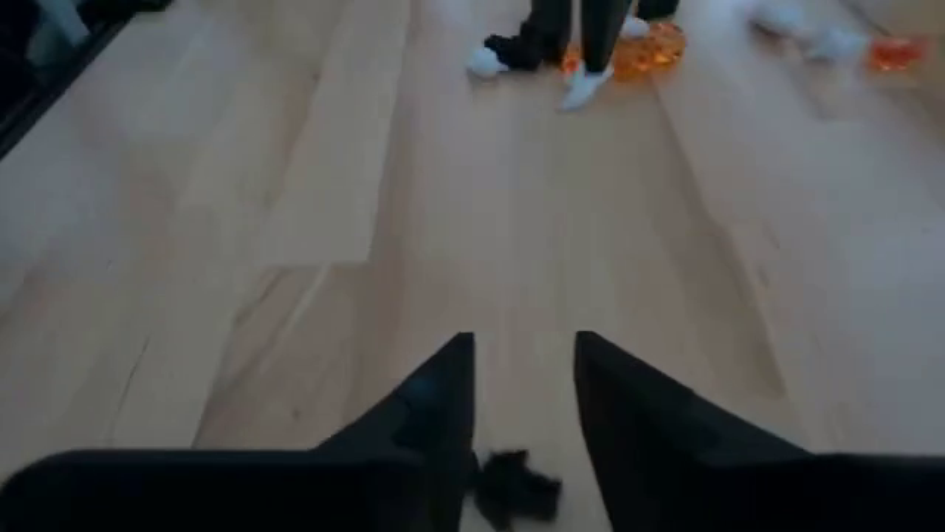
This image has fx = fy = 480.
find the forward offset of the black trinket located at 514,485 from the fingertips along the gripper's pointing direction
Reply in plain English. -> Along the gripper's pointing direction, the black trinket located at 514,485 lies ahead of the fingertips by 8 millimetres.
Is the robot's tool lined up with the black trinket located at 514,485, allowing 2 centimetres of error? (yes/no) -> no
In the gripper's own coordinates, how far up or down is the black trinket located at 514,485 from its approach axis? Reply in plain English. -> The TCP, moving up or down in the gripper's own frame to center on the black trinket located at 514,485, needs to go 48 millimetres down.
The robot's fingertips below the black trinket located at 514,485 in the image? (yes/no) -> No.
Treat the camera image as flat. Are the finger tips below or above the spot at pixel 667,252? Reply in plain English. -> The finger tips appear below the spot at pixel 667,252 in the camera image.
